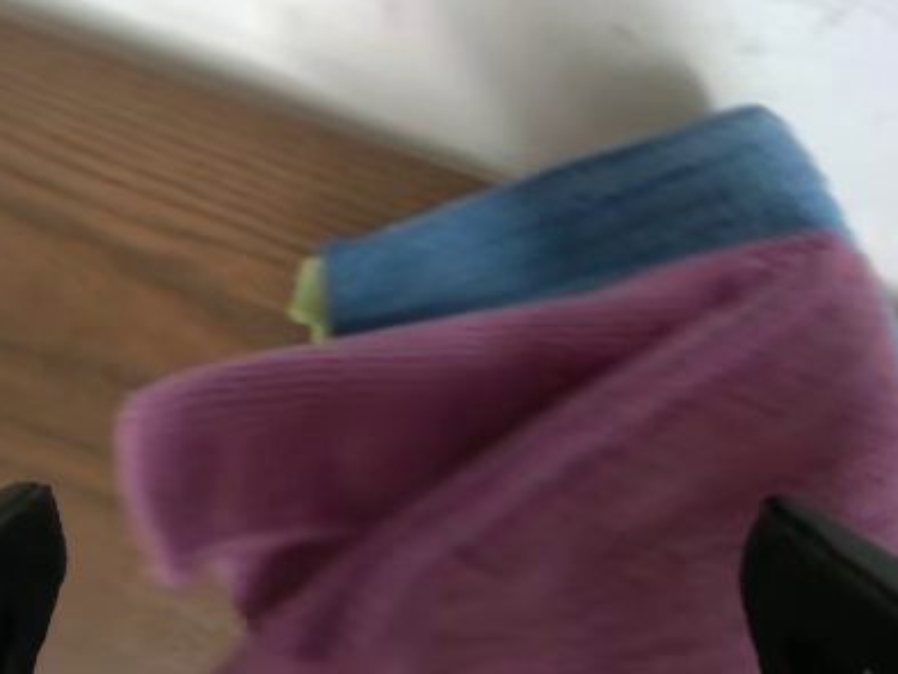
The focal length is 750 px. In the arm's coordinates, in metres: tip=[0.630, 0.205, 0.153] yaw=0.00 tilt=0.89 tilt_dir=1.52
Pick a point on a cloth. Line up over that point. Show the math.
Cloth: pixel (462, 490)
Where the gripper would land: (379, 550)
Gap right in the image ≈ 0.015 m
Gap up in the image ≈ 0.010 m
Image right, in the arm's axes = (cos(yaw), sin(yaw)) = (cos(0.00), sin(0.00)) = (1.000, 0.000)
Image up, in the arm's axes = (-sin(yaw), cos(yaw)) = (0.000, 1.000)
Move = gap right × image right + gap up × image up = 0.015 × (1.000, 0.000) + 0.010 × (0.000, 1.000) = (0.015, 0.010) m
Target = tip + move = (0.630, 0.205) + (0.015, 0.010) = (0.645, 0.215) m
Length of the move = √(0.015² + 0.010²) = 0.018 m
Lined up already (within 0.02 m)? 0.018 < 0.02, so yes
